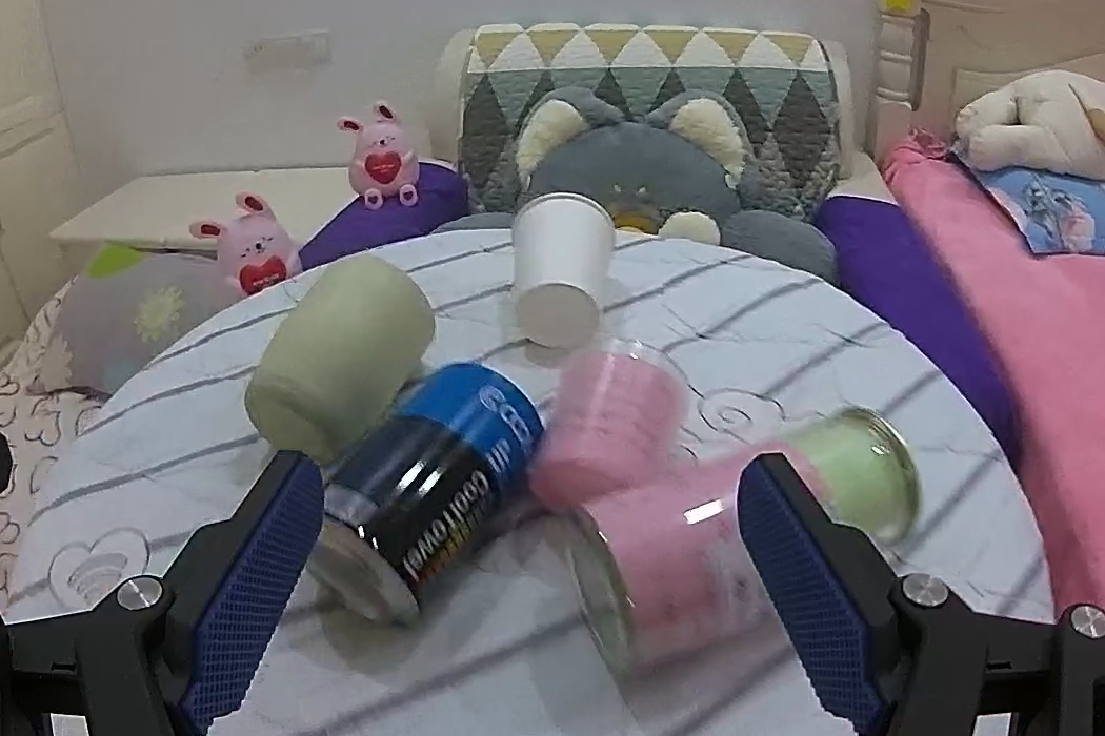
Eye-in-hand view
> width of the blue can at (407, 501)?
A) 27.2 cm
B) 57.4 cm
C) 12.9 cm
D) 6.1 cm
D) 6.1 cm
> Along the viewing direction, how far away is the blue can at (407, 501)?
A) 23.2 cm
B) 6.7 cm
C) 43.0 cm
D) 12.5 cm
A) 23.2 cm
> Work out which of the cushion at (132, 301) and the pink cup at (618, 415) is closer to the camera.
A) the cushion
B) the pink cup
B) the pink cup
